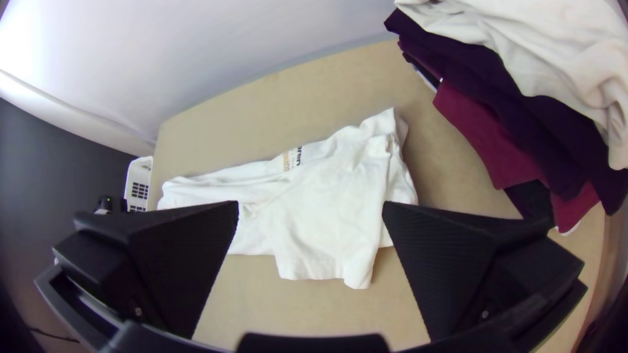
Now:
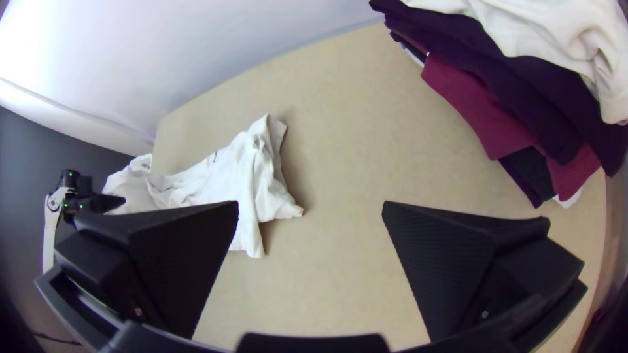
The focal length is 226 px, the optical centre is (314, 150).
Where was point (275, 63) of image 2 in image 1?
[281, 74]
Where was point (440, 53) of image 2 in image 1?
[455, 82]
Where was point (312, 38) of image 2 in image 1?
[320, 50]
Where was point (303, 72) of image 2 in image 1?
[311, 87]
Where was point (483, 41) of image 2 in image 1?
[501, 77]
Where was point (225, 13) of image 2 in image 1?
[232, 21]
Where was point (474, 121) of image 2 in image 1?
[483, 151]
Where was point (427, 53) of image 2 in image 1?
[440, 79]
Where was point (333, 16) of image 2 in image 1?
[343, 29]
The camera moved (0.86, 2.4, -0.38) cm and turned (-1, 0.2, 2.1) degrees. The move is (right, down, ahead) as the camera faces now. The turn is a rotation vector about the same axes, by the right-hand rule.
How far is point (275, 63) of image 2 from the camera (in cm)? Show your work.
In image 1: (281, 74)
Lens distortion: small
Corrected for the turn = (281, 74) rotated by (1, -0.2, -2.1) degrees = (277, 71)
Parallax in y = 71 - 63 = 8 px, too small to triangulate
Estimated depth ≈ 46.0 cm
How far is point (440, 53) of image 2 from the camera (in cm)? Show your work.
In image 1: (455, 82)
Lens distortion: too large to triangulate
Estimated depth ≈ 19.9 cm
